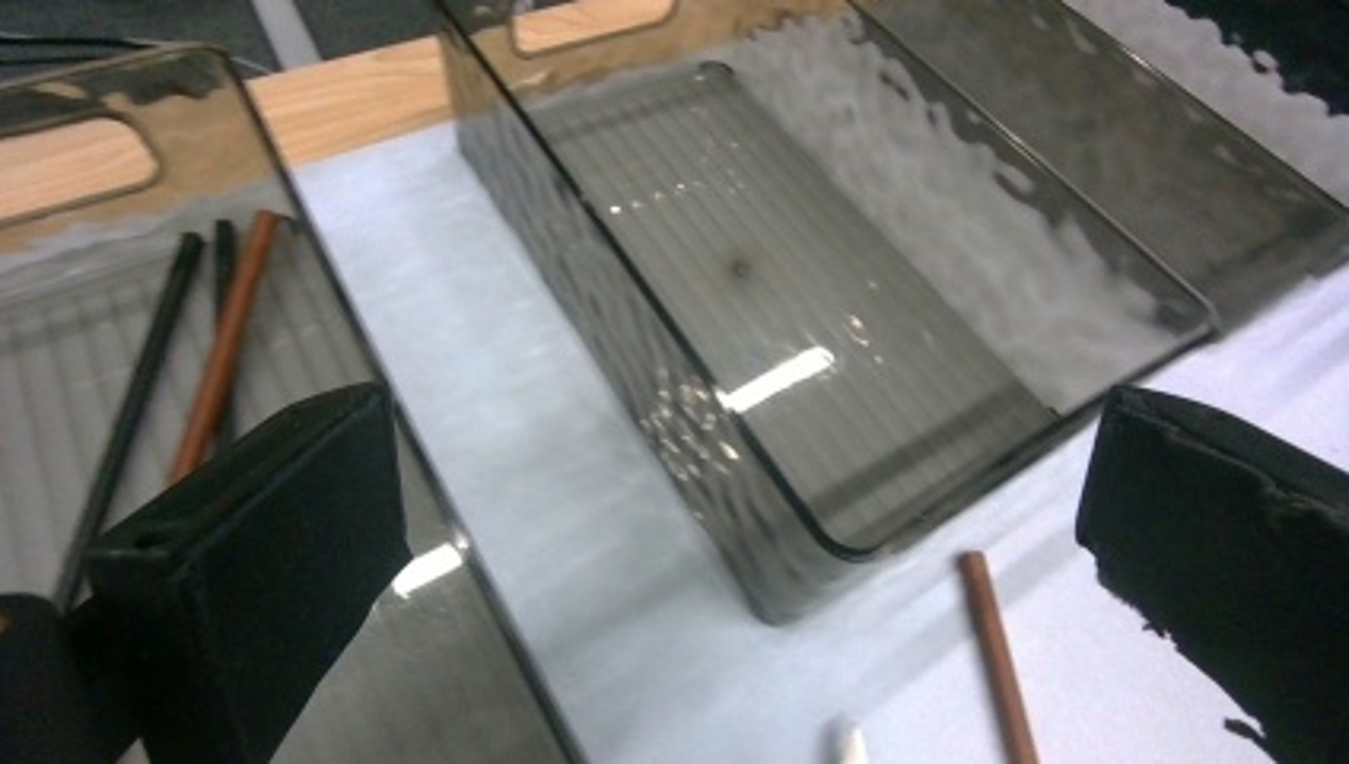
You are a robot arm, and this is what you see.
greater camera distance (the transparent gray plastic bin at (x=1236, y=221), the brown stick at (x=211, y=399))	The transparent gray plastic bin.
